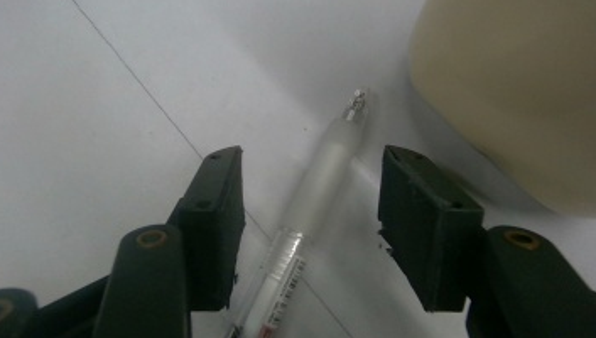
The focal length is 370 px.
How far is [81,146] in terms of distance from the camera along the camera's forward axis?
0.122 metres

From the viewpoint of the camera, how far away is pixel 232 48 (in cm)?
13.6

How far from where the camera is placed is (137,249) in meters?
0.063

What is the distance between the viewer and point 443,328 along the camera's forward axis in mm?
109

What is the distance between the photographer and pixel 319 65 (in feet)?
0.440

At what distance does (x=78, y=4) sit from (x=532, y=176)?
17.2 cm

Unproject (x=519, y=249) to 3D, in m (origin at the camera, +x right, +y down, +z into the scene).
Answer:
(0.039, 0.014, 0.067)

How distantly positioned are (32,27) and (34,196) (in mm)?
69

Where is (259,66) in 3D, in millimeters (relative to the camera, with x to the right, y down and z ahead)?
(-14, -38, 133)

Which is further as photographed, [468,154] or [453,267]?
[468,154]

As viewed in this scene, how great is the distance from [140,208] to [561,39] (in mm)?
118

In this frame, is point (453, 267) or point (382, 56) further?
point (382, 56)

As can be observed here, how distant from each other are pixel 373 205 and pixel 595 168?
0.056 metres

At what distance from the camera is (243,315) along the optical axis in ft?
0.352

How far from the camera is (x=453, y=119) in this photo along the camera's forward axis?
11.7cm

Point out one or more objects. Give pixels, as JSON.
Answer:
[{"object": "clear pen", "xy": [319, 185]}]

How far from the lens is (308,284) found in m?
0.112
